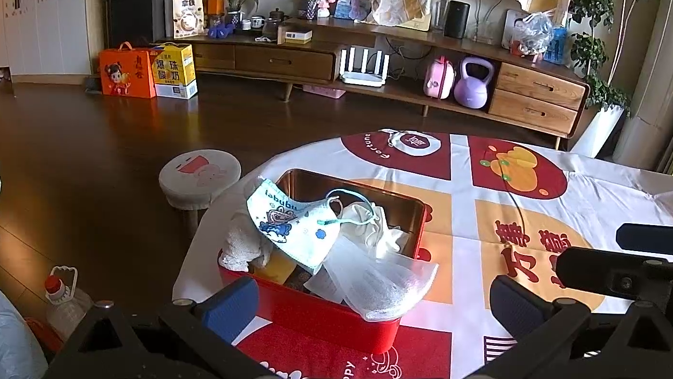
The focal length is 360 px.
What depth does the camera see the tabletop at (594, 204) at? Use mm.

It's about 604 mm away.

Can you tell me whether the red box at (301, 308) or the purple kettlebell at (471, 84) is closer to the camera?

That would be the red box.

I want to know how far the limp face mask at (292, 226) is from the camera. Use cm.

The camera is 30.9 cm from the limp face mask at (292, 226).

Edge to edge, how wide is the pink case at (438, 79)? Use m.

I'd say 0.154 m.

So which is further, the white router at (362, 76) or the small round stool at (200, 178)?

The white router is further.

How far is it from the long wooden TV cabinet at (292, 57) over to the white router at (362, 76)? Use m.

Looks like 0.395 m.

